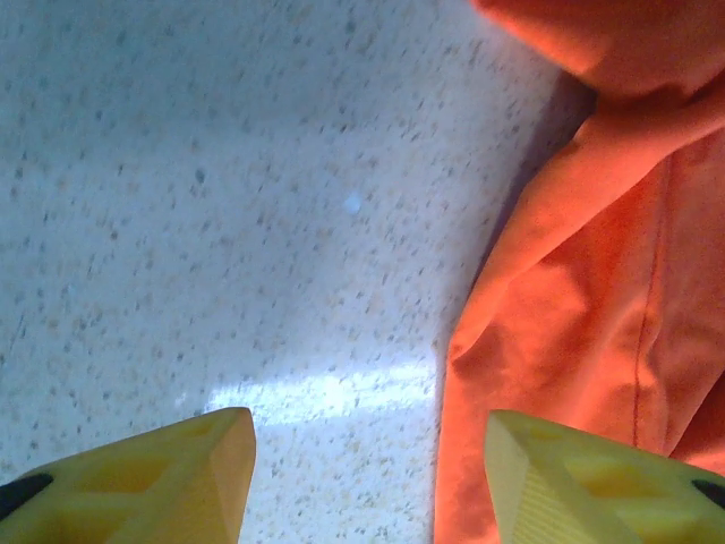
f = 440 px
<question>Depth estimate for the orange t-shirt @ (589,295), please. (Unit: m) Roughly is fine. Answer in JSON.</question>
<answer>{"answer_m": 0.21}</answer>
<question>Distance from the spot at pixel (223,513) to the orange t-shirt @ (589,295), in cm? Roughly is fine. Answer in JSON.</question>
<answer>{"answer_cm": 19}</answer>
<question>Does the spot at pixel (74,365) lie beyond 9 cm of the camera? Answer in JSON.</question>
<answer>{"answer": true}</answer>
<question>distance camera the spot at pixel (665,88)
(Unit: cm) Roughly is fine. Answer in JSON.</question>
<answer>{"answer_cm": 16}</answer>
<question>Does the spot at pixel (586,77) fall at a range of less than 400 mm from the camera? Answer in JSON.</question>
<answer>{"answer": true}</answer>
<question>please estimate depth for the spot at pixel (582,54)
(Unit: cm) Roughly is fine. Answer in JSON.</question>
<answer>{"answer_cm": 17}</answer>
